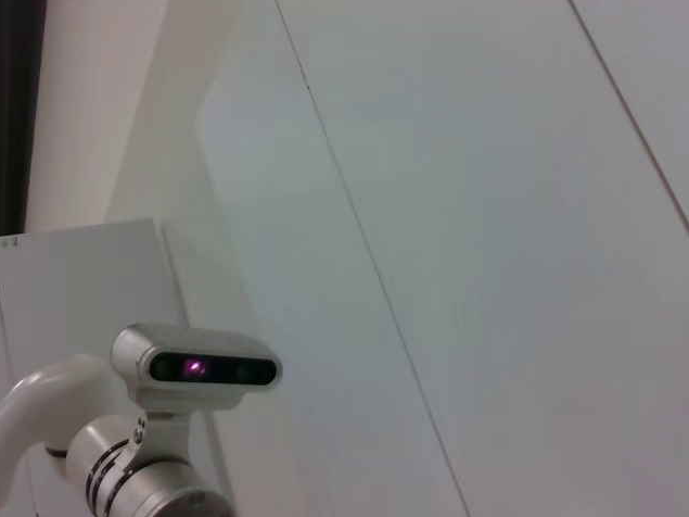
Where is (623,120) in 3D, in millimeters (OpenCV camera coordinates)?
(212, -105, 502)

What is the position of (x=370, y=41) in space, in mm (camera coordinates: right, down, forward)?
(29, -244, 743)

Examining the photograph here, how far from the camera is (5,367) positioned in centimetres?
129.0

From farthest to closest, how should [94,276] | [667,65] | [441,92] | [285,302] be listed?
[94,276] > [285,302] > [441,92] > [667,65]

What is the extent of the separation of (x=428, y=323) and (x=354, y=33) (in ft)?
1.132

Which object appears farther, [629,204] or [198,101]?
[198,101]

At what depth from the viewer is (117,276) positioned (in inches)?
55.15

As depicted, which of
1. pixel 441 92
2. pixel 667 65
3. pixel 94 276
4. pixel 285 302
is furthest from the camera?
pixel 94 276

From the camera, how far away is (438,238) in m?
0.685

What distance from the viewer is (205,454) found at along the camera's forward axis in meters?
1.312

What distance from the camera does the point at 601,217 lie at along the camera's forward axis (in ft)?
1.723

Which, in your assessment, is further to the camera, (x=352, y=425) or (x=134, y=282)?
(x=134, y=282)

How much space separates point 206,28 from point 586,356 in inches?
32.97

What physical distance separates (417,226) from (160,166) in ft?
2.710

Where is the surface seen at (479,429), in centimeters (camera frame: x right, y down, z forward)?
(13.8, 17.5, 67.4)

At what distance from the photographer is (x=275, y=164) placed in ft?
3.155

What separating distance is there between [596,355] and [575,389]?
4.0cm

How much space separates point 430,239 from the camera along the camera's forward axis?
2.285 feet

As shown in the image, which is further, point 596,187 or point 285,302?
point 285,302

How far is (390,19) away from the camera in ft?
2.337

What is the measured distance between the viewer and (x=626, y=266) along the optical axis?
20.14 inches

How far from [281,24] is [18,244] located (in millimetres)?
794

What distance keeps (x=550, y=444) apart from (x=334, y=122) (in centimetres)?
45.2
